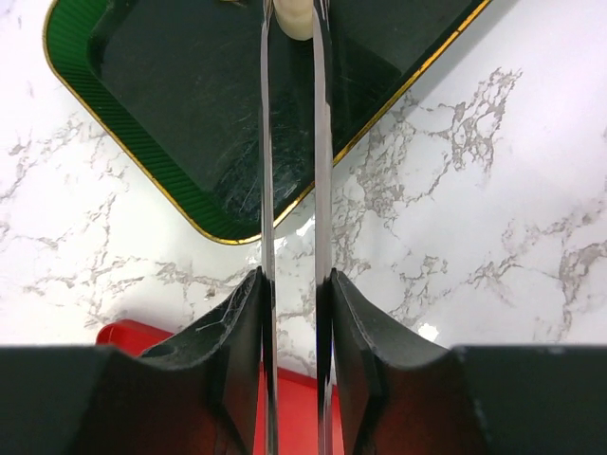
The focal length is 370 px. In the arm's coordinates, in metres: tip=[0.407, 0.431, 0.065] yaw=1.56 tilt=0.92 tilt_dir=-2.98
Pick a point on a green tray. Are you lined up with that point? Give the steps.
Green tray: at (396, 35)
Going straight down, the gripper lands at: (318, 270)
Gap right in the image ≈ 0.043 m
Gap up in the image ≈ 0.118 m
Image right, in the arm's axes = (cos(yaw), sin(yaw)) = (cos(1.56), sin(1.56)) = (0.011, 1.000)
Image up, in the arm's axes = (-sin(yaw), cos(yaw)) = (-1.000, 0.011)
Move = gap right × image right + gap up × image up = 0.043 × (0.011, 1.000) + 0.118 × (-1.000, 0.011) = (-0.118, 0.044) m
Target = tip + move = (0.407, 0.431) + (-0.118, 0.044) = (0.289, 0.475) m
Length of the move = √((-0.118)² + 0.044²) = 0.126 m
Lined up (within 0.02 m)? 0.126 ≥ 0.02, so no
